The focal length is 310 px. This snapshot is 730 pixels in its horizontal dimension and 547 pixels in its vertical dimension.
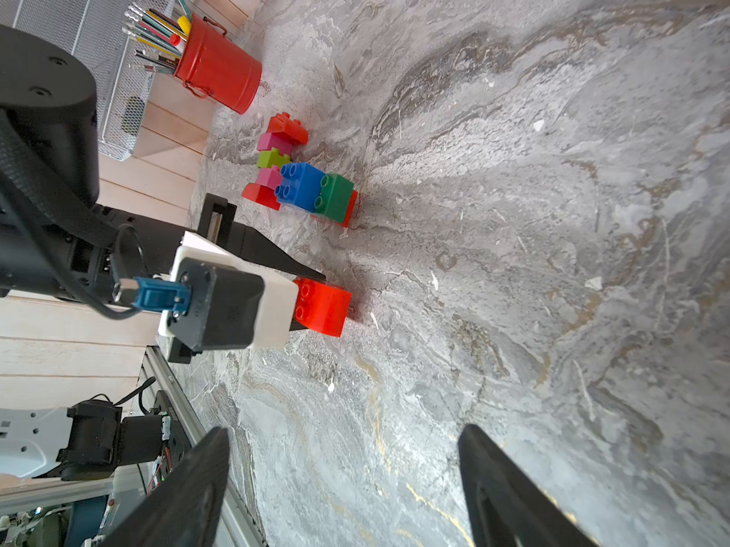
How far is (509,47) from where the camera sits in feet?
0.650

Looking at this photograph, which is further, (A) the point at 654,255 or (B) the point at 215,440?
(A) the point at 654,255

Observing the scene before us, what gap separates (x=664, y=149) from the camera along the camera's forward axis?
0.138 meters

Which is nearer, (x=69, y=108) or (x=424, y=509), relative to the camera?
(x=69, y=108)

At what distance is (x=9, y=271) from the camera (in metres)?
0.155

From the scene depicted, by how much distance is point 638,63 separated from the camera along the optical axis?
150mm

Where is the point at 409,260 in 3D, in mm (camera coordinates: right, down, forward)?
(30, -9, 223)

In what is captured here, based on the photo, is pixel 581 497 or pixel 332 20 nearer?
pixel 581 497

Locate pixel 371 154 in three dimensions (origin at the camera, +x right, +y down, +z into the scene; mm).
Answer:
(5, -100, 273)

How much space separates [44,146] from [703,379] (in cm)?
27.8

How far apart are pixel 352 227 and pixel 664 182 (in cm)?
19.4

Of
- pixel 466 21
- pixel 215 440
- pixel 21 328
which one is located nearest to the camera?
pixel 215 440

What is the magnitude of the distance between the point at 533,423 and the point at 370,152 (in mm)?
222

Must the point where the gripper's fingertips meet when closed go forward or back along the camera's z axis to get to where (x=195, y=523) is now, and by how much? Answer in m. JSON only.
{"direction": "back", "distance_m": 0.020}

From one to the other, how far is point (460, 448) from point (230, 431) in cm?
34.5

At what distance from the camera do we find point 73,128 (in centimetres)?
12.7

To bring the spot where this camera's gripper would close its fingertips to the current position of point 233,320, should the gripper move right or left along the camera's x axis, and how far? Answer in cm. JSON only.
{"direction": "left", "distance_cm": 4.8}

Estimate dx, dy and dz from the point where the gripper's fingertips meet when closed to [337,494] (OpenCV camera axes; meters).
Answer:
(-0.015, 0.103, 0.132)

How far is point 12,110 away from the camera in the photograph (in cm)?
11.1

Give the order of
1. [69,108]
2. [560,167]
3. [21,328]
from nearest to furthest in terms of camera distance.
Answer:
1. [69,108]
2. [560,167]
3. [21,328]

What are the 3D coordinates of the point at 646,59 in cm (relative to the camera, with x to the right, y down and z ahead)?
(12.9, -9.2, 14.8)

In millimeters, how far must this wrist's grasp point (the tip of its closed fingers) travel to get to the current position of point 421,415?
110

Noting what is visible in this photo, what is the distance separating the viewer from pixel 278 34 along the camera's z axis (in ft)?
1.632

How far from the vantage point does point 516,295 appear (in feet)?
0.553

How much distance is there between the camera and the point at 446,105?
224 millimetres
